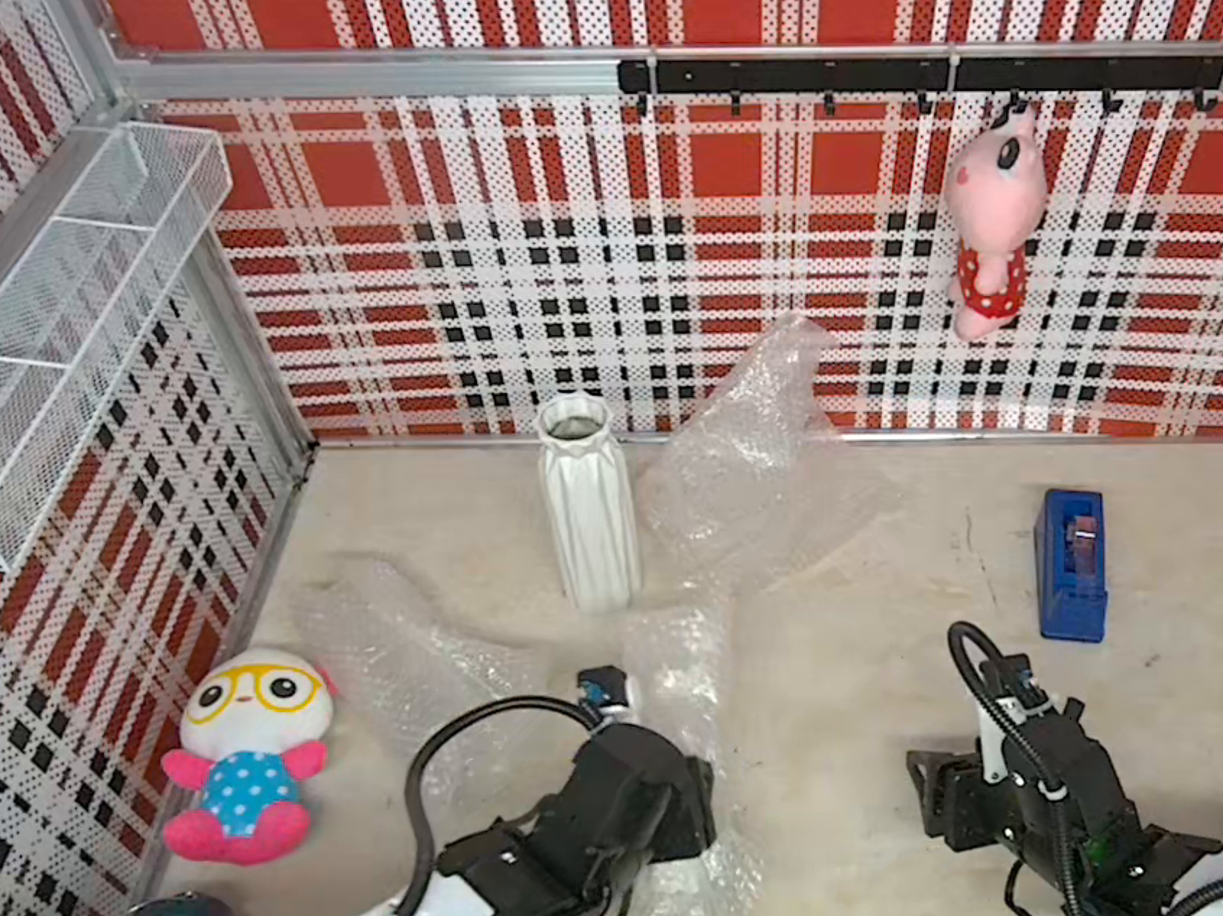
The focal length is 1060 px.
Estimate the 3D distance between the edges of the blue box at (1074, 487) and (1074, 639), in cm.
16.4
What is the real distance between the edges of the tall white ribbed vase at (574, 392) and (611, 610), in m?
0.224
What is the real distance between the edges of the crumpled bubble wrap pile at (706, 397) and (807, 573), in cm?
22.9
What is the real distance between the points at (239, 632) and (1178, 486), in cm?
105.8
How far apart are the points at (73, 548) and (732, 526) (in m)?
0.604
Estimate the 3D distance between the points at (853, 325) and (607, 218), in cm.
29.5
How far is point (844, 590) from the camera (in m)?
1.113
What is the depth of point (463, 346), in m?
1.180
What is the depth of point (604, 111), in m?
0.965
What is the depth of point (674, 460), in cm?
119.3
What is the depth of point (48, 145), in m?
0.855
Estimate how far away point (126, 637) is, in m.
0.956
